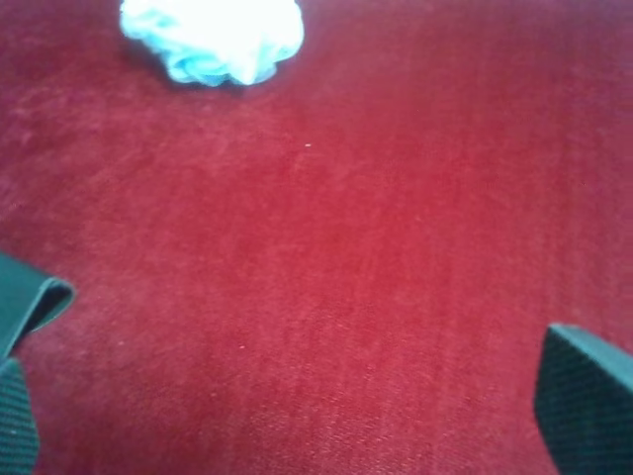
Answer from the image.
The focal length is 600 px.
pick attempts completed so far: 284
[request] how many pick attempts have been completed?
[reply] 284 pick attempts
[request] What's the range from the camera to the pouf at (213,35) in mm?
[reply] Maybe 460 mm.
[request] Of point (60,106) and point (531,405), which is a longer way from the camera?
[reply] Farther: point (60,106)
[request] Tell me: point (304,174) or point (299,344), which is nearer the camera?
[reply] Point (299,344) is nearer.
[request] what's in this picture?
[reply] a pale bluish-white ruffled puff sits near the top of a red fabric surface, with a dark folded-looking item at the left edge and dark gripper fingers in the bottom corners.
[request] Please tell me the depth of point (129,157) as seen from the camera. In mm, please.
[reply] That's 475 mm.
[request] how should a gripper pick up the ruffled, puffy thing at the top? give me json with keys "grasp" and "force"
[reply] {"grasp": "close the fingers around the middle of the bunched-up body, not just a loose outer ruffle", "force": "gentle, since it looks soft and squishy"}
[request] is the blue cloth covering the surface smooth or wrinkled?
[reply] the cloth is red, not blue
